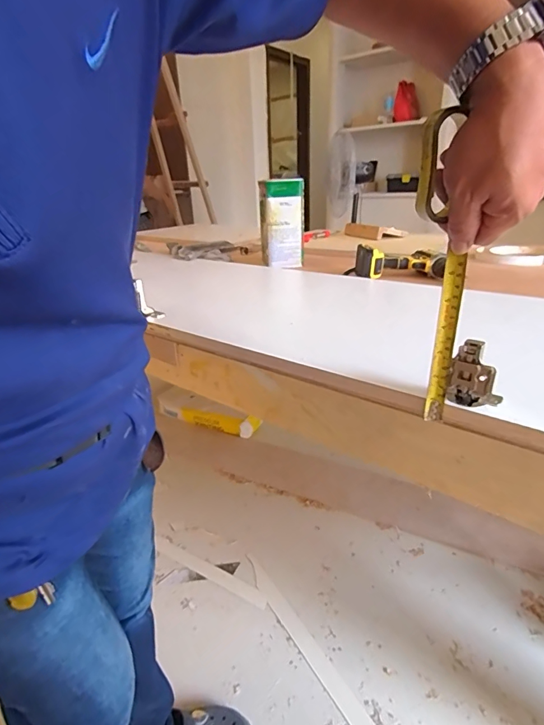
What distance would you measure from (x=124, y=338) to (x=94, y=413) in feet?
0.202

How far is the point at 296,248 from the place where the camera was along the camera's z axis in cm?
115.9

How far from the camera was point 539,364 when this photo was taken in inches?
23.16

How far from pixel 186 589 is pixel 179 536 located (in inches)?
7.27

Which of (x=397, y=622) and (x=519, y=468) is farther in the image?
(x=397, y=622)

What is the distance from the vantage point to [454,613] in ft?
3.327

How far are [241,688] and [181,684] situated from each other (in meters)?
0.132

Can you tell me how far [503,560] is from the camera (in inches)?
44.32

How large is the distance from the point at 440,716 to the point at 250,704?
15.39 inches

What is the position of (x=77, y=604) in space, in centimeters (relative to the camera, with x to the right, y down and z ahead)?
(-21.0, 26.2, 43.4)

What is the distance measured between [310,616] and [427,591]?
1.046 ft

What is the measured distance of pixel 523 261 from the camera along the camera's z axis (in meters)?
1.093

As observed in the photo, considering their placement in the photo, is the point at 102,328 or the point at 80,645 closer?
the point at 102,328

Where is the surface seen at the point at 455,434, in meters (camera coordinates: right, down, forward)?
(0.279, 0.110, 0.625)

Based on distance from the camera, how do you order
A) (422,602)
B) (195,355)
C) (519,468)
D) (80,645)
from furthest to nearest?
(422,602) → (195,355) → (519,468) → (80,645)

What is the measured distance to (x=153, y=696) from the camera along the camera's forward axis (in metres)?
0.708

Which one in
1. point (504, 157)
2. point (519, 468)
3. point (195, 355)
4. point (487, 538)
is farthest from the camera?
point (487, 538)

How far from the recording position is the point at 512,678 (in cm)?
88.0

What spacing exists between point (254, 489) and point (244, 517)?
5.17 inches

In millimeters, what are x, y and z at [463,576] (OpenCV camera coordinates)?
(520, 585, 1107)

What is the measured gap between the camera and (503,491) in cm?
59.5

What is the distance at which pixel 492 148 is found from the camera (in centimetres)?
29.0

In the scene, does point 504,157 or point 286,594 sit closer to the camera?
point 504,157
